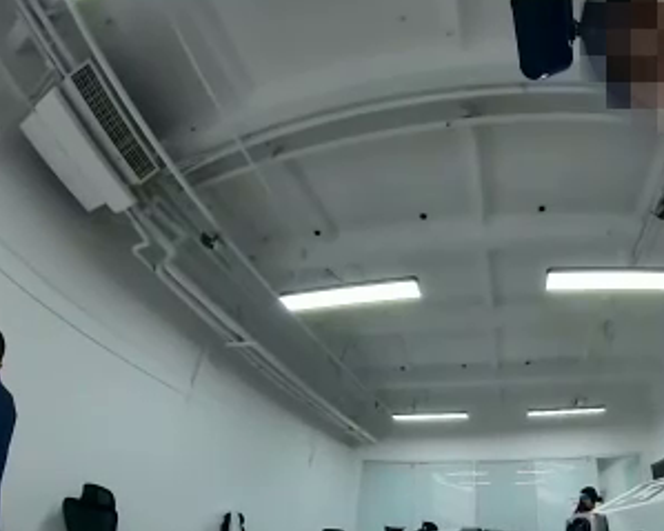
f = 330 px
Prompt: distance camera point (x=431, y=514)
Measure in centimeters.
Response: 404.2cm.

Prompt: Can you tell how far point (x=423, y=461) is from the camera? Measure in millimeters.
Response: 4663mm.

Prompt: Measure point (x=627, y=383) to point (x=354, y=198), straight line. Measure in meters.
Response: 4.987m.

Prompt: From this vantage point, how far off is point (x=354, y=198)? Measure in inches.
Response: 118.0in.

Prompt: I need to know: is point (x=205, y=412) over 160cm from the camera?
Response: Yes.

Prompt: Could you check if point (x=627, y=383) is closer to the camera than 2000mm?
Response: No.

